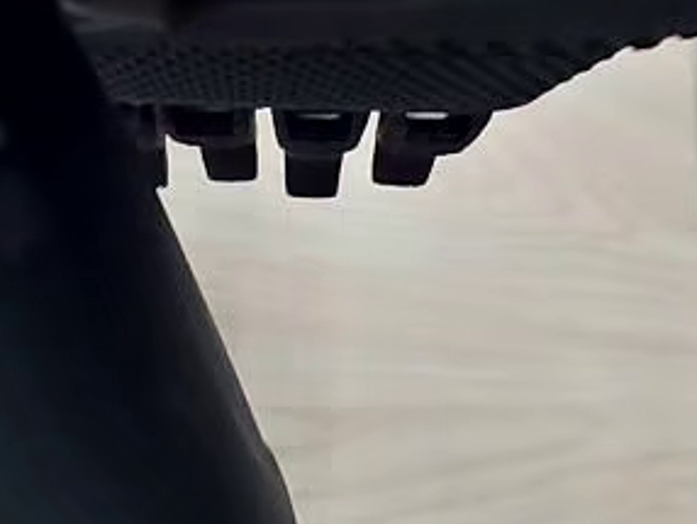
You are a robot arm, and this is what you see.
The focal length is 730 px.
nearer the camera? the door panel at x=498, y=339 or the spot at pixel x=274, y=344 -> the spot at pixel x=274, y=344
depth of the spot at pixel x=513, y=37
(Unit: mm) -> 65 mm
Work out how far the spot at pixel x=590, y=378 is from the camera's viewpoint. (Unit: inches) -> 19.4 in
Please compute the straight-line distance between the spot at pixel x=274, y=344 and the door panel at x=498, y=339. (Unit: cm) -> 16.0 cm
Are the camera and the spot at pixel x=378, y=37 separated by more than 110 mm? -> no
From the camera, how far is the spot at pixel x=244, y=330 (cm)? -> 30.3 cm
